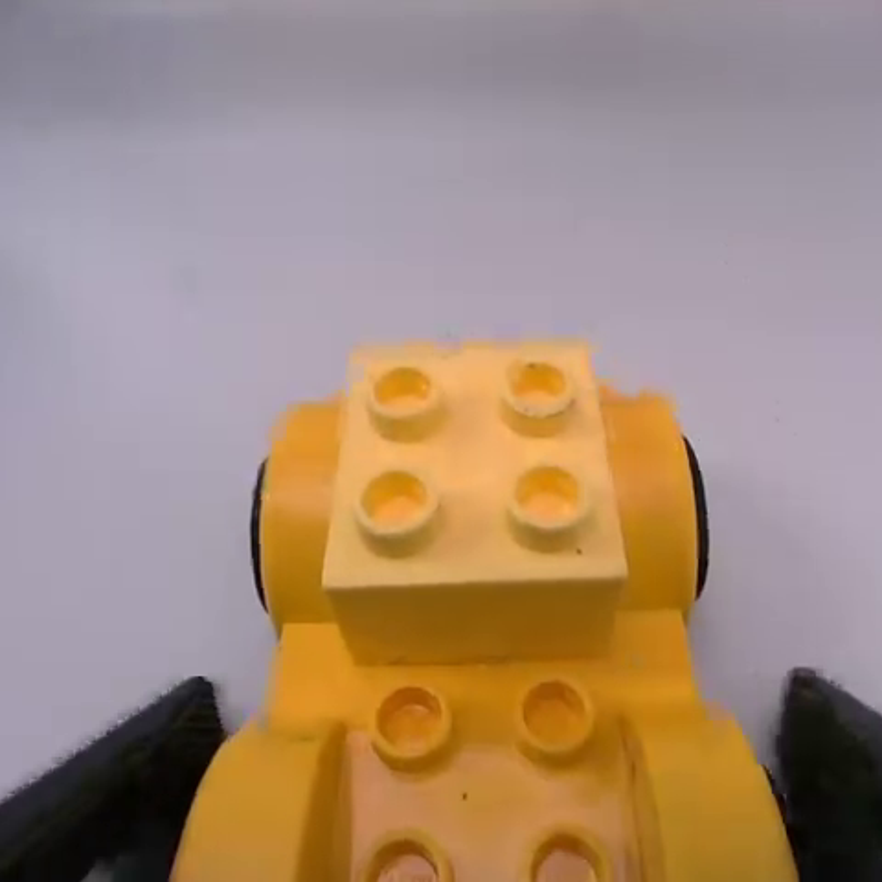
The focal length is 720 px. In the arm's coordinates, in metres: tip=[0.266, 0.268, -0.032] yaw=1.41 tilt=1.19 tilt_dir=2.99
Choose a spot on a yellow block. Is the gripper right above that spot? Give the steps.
Yellow block: at (474, 546)
Going straight down, the gripper lands at: (499, 713)
Offset right in the image ≈ -0.002 m
Offset up in the image ≈ 0.005 m
Image right, in the arm's axes = (cos(yaw), sin(yaw)) = (cos(1.41), sin(1.41)) = (0.160, 0.987)
Image up, in the arm's axes = (-sin(yaw), cos(yaw)) = (-0.987, 0.160)
Move = offset right * image right + offset up * image up = -0.002 * (0.160, 0.987) + 0.005 * (-0.987, 0.160) = (-0.005, -0.001) m
Goal = tip + move = (0.266, 0.268) + (-0.005, -0.001) = (0.261, 0.267) m
Distance to move = sqrt((-0.005)^2 + (-0.001)^2) = 0.005 m
Lined up (within 0.02 m)? 0.005 < 0.02, so yes
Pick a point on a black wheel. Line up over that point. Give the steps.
Black wheel: at (702, 568)
Going straight down, the gripper lands at: (499, 713)
Offset right in the image ≈ 0.027 m
Offset up in the image ≈ 0.015 m
Image right, in the arm's axes = (cos(yaw), sin(yaw)) = (cos(1.41), sin(1.41)) = (0.160, 0.987)
Image up, in the arm's axes = (-sin(yaw), cos(yaw)) = (-0.987, 0.160)
Move = offset right * image right + offset up * image up = 0.027 * (0.160, 0.987) + 0.015 * (-0.987, 0.160) = (-0.010, 0.029) m
Goal = tip + move = (0.266, 0.268) + (-0.010, 0.029) = (0.256, 0.297) m
Distance to move = sqrt((-0.010)^2 + 0.029^2) = 0.031 m
Lined up already (within 0.02 m)? 0.031 >= 0.02, so no
